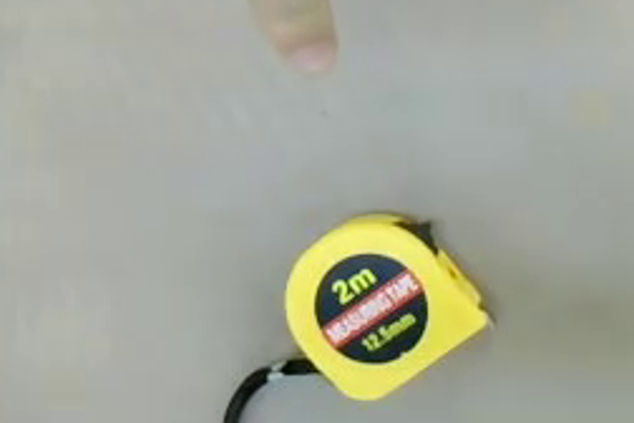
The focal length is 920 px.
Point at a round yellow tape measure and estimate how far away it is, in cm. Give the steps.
Pixel: (383, 303)
Edge pixels: (287, 286), (366, 400)
Size in pixels = √((366 − 287)² + (400 − 286)²) = 139 px
Physical size ≈ 4.8 cm
Depth = focal length × physical size ÷ size in pixels = 920 × 4.8 ÷ 139 = 31.8 cm
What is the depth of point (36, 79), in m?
0.320
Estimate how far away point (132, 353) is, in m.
0.349
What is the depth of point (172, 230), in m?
0.331
